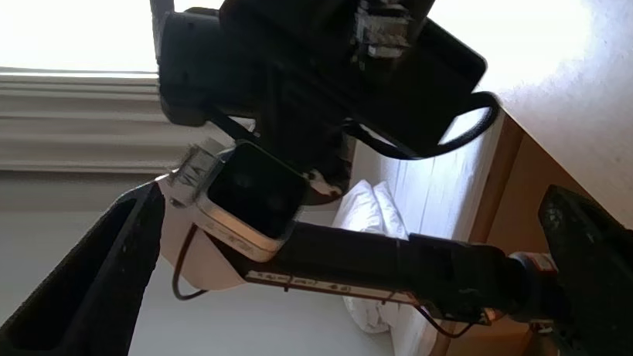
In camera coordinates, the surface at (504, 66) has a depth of 0.69m.
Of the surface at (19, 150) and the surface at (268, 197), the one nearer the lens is the surface at (268, 197).
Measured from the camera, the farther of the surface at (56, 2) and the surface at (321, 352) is the surface at (56, 2).
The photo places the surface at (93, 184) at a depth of 2.64m.
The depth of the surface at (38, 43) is 2.42m.
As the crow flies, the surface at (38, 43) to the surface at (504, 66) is 2.40m.
